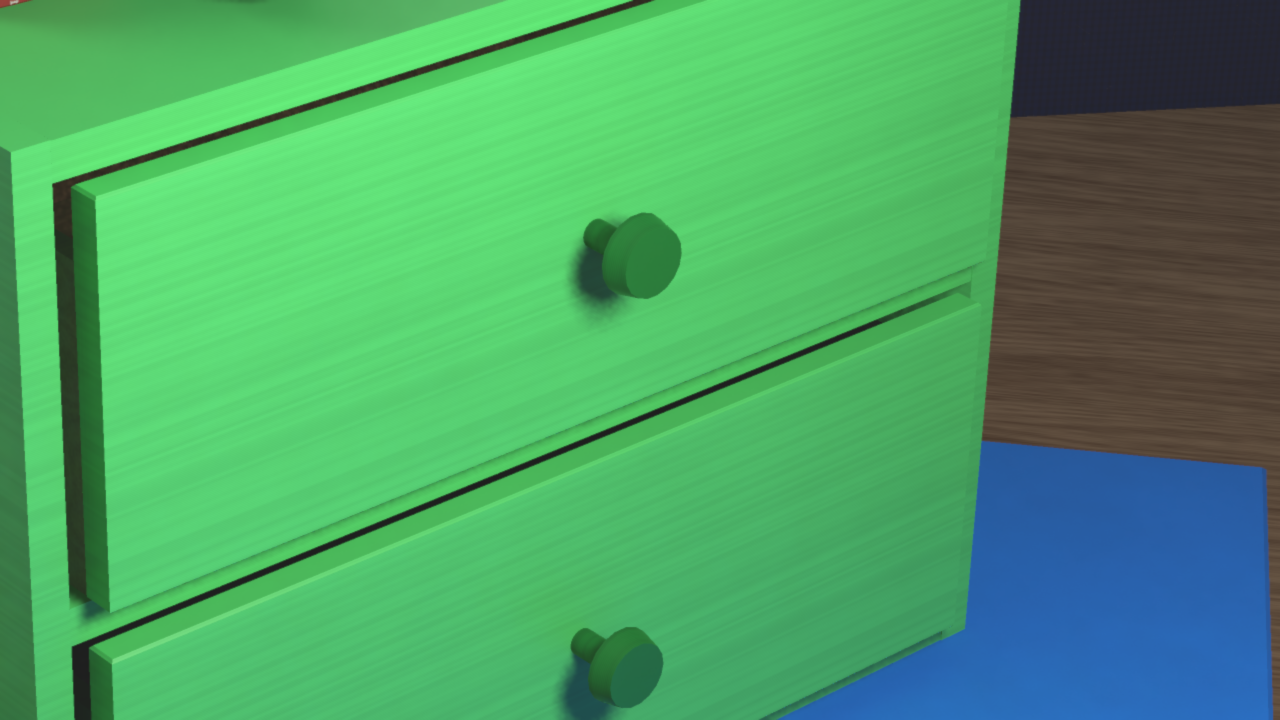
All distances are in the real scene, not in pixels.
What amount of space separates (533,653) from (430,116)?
0.705ft

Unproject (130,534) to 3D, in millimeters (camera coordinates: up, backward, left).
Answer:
(-52, -1121, 151)

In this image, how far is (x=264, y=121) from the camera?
1.426 m

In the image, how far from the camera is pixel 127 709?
1.147m

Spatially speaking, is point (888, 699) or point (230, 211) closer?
point (230, 211)

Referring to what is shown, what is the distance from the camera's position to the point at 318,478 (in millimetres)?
1166

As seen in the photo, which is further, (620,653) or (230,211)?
(620,653)

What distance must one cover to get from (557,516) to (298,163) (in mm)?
191

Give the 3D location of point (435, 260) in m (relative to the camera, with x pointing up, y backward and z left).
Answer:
(0.031, -1.166, 0.063)

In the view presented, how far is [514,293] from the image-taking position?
1.196 m

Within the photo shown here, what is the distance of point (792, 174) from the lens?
4.158ft

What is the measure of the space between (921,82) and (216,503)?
1.003 feet

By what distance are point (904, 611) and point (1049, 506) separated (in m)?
0.159

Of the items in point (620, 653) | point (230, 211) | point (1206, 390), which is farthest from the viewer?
point (1206, 390)

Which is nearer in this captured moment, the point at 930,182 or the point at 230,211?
the point at 230,211

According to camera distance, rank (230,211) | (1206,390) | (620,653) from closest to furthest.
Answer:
(230,211)
(620,653)
(1206,390)

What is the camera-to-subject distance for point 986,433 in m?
3.327

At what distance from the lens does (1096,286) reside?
11.782 feet

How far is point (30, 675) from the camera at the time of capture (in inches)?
44.64

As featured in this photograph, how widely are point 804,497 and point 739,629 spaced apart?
0.052 meters

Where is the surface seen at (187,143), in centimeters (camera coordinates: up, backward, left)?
(8.0, -140.4, 16.8)

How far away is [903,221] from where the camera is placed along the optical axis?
1318 mm
